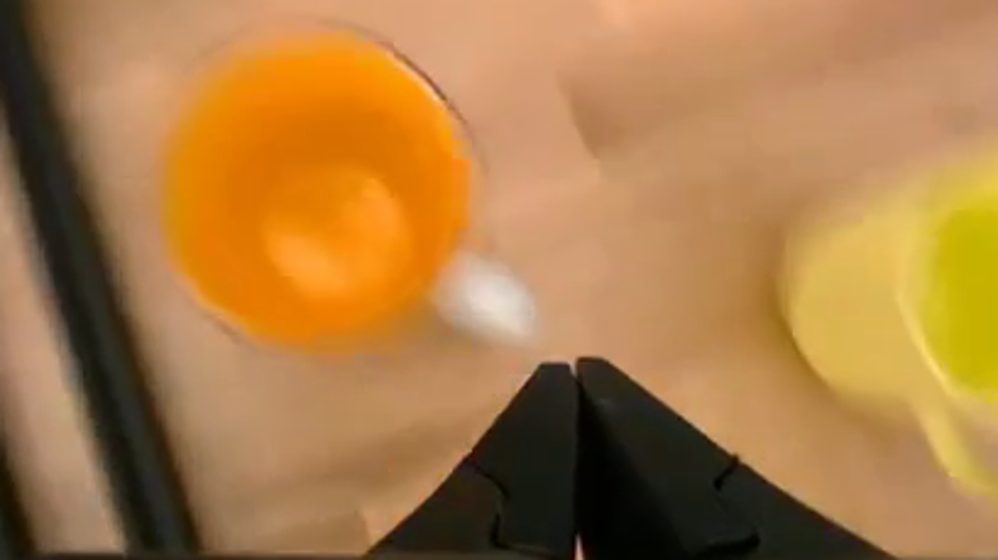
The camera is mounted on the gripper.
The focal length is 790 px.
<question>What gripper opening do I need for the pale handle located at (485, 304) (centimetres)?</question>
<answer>About 2.2 cm.</answer>
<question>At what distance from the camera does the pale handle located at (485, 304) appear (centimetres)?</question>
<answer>About 23.3 cm.</answer>
